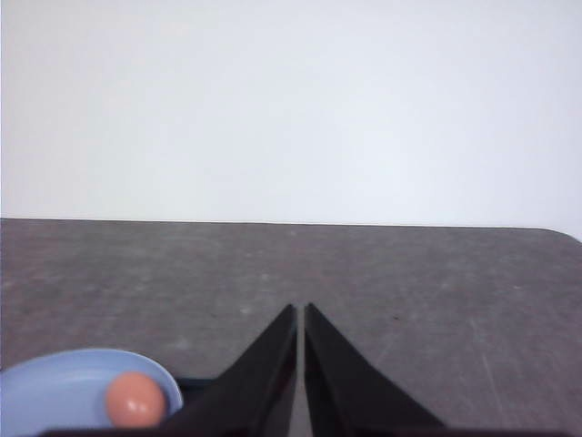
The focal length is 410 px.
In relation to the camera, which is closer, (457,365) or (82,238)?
(457,365)

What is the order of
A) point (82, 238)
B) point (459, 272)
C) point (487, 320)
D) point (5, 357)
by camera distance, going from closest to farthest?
point (5, 357), point (487, 320), point (459, 272), point (82, 238)

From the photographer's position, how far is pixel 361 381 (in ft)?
0.260

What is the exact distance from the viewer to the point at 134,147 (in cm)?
70.9

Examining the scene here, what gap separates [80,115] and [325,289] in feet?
1.630

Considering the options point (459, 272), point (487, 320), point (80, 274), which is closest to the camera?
point (487, 320)

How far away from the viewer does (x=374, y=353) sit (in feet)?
1.483

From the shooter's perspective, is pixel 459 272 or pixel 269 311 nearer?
pixel 269 311

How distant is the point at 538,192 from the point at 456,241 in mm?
189

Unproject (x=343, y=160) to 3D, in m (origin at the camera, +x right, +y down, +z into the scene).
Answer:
(0.079, -0.101, 0.727)

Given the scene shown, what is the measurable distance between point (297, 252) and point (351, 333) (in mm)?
210

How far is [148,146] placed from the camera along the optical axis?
0.710 m

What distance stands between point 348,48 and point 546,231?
50.5 cm

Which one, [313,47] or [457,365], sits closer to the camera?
[457,365]

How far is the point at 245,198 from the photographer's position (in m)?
0.751

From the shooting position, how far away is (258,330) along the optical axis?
0.481 m

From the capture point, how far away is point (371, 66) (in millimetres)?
667

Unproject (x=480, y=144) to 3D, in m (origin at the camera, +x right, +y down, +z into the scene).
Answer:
(0.317, -0.128, 0.722)

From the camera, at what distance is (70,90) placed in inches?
26.46

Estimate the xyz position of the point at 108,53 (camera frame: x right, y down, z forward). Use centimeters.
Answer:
(-30.0, -25.9, 65.2)

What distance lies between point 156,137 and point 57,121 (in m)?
0.163

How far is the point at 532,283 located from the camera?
60.3 cm

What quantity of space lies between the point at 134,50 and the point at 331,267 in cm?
45.9
